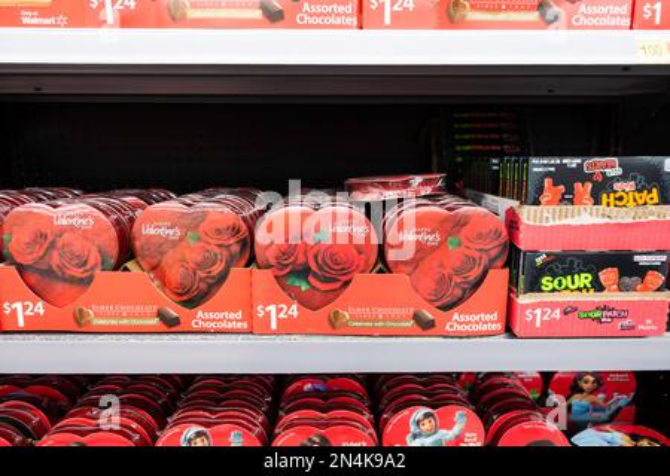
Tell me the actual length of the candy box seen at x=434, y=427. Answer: Somewhere around 4.5 inches.
